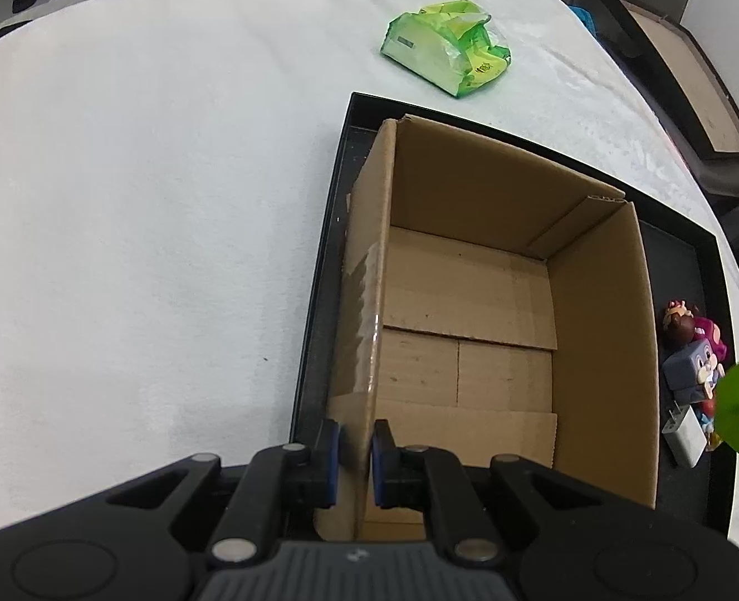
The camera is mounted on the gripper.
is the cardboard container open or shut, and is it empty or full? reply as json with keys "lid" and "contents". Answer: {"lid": "open", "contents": "empty"}
What distance is the white tabletop located at 110,210 from the camera at (cm)? Answer: It's 24.5 cm away.
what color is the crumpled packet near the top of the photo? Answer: it's mostly green.
What's the distance from my viewpoint to the open cardboard box located at 600,349 (cm)? Answer: 21.9 cm, roughly.
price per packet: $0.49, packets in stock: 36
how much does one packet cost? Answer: one packet costs $0.49.
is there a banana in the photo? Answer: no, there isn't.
the depth at the green packet located at 444,54 (cm)? Answer: About 32.1 cm from the camera.
